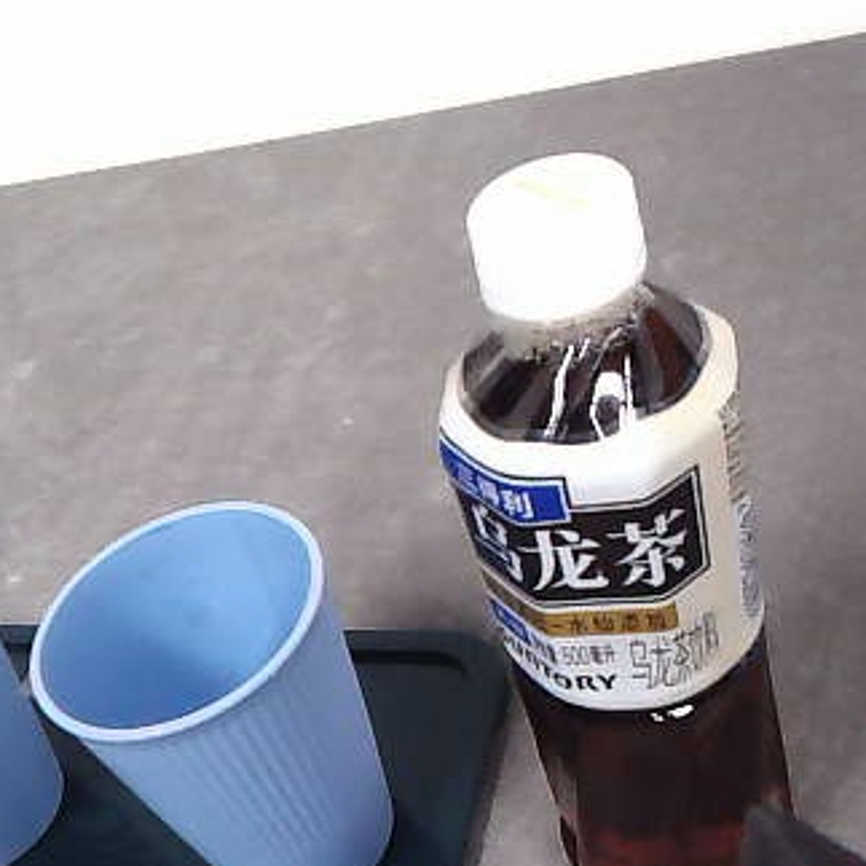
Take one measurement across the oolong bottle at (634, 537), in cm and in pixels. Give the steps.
Actual size ≈ 5.6 cm
Edges: (475, 557), (752, 524)
Apparent size = √((752 − 475)² + (557 − 524)²) = 279 px
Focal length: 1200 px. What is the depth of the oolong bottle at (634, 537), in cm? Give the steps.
Distance from the camera = focal length × actual size ÷ apparent size = 1200 × 5.6 ÷ 279 = 24.1 cm
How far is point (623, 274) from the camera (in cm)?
21.5
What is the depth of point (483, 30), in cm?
69.0
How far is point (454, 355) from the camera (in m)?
0.55
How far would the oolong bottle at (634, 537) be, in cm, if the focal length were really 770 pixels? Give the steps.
Distance from the camera = focal length × actual size ÷ apparent size = 770 × 5.6 ÷ 279 = 15.5 cm
